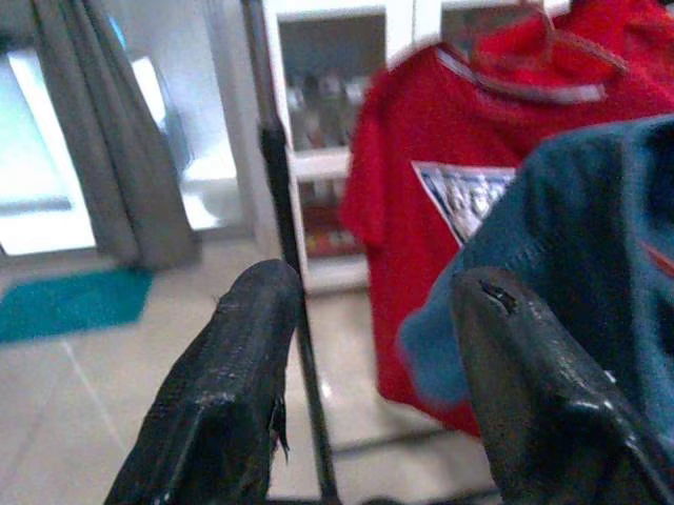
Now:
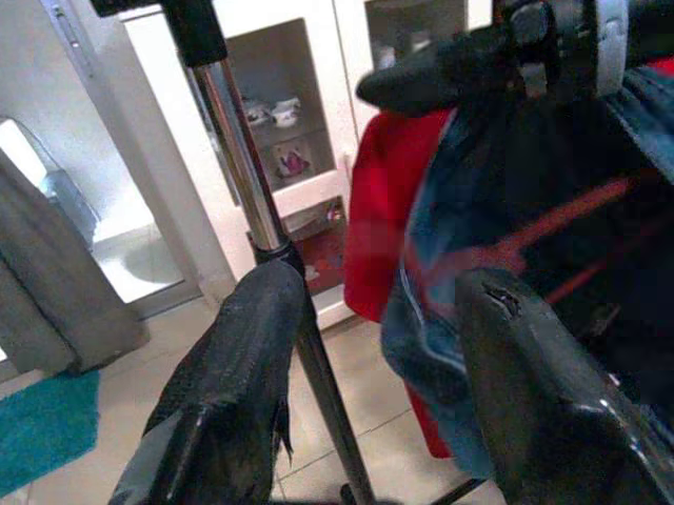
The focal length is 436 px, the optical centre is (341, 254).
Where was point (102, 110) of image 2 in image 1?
[217, 62]
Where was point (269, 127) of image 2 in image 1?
[341, 103]
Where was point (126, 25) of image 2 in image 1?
out of view
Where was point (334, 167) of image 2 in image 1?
hidden
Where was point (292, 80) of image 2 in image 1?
[367, 64]
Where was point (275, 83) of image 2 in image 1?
[352, 65]
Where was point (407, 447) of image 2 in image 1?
[375, 397]
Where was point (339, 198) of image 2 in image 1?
hidden
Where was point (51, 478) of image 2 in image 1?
[99, 336]
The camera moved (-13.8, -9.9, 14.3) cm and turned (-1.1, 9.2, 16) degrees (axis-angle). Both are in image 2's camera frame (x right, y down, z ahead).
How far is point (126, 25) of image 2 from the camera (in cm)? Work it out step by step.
Match in image 1: out of view, so can't triangulate
Estimated depth ≈ 69.5 cm
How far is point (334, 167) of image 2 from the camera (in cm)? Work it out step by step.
Match in image 1: hidden, so can't triangulate
Estimated depth ≈ 96.1 cm
